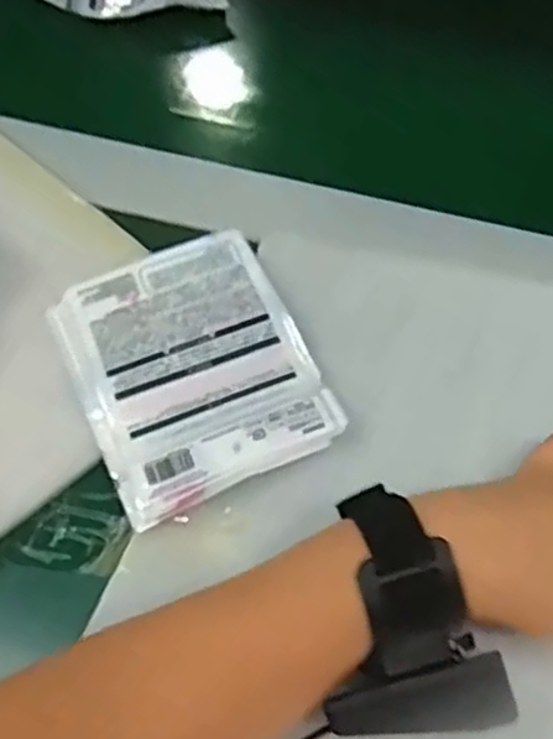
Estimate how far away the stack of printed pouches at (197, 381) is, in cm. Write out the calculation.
Opposite edges: (148, 254), (246, 481)
True span ≈ 12.4 cm
Span in the image = √((246 - 148)² + (481 - 254)²) = 247 px
Focal length ≈ 810 px
Distance = focal length · true span / span in the image = 810 · 12.4 / 247 = 40.7 cm
